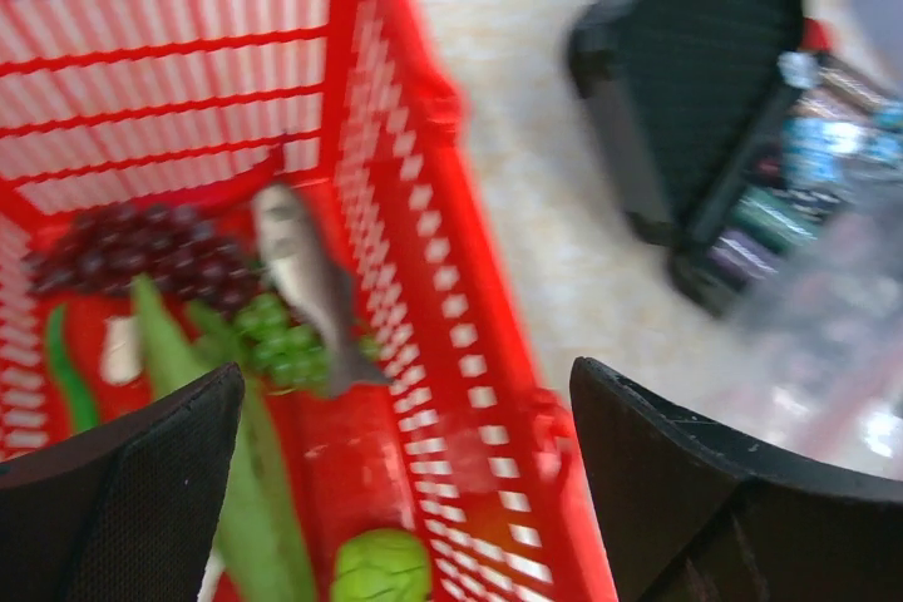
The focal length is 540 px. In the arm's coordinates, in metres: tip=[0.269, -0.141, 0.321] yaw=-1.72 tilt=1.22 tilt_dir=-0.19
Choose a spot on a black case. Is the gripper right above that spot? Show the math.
Black case: pixel (672, 59)
Going straight down, the gripper lands at: (359, 454)
Error right in the picture ≈ 0.244 m
Error up in the picture ≈ 0.313 m
Picture right, in the arm's axes = (cos(yaw), sin(yaw)) = (cos(-1.72), sin(-1.72)) = (-0.149, -0.989)
Picture up, in the arm's axes = (-sin(yaw), cos(yaw)) = (0.989, -0.149)
Move = error right · picture right + error up · picture up = 0.244 · (-0.149, -0.989) + 0.313 · (0.989, -0.149) = (0.273, -0.288) m
Target = tip + move = (0.269, -0.141) + (0.273, -0.288) = (0.542, -0.429) m
Distance to move = √(0.273² + (-0.288)²) = 0.397 m
Lined up (within 0.02 m)? 0.397 ≥ 0.02, so no
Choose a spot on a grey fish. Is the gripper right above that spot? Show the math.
Grey fish: pixel (314, 282)
Going straight down, the gripper lands at: (359, 454)
Error right in the picture ≈ -0.042 m
Error up in the picture ≈ 0.122 m
Picture right, in the arm's axes = (cos(yaw), sin(yaw)) = (cos(-1.72), sin(-1.72)) = (-0.149, -0.989)
Picture up, in the arm's axes = (-sin(yaw), cos(yaw)) = (0.989, -0.149)
Move = error right · picture right + error up · picture up = -0.042 · (-0.149, -0.989) + 0.122 · (0.989, -0.149) = (0.127, 0.023) m
Target = tip + move = (0.269, -0.141) + (0.127, 0.023) = (0.396, -0.118) m
Distance to move = √(0.127² + 0.023²) = 0.129 m
Lined up (within 0.02 m)? 0.129 ≥ 0.02, so no
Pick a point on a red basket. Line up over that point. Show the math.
Red basket: pixel (63, 105)
Going straight down, the gripper lands at: (359, 454)
Error right in the picture ≈ -0.206 m
Error up in the picture ≈ 0.204 m
Picture right, in the arm's axes = (cos(yaw), sin(yaw)) = (cos(-1.72), sin(-1.72)) = (-0.149, -0.989)
Picture up, in the arm's axes = (-sin(yaw), cos(yaw)) = (0.989, -0.149)
Move = error right · picture right + error up · picture up = -0.206 · (-0.149, -0.989) + 0.204 · (0.989, -0.149) = (0.232, 0.173) m
Target = tip + move = (0.269, -0.141) + (0.232, 0.173) = (0.501, 0.032) m
Distance to move = √(0.232² + 0.173²) = 0.289 m
Lined up already (within 0.02 m)? 0.289 ≥ 0.02, so no
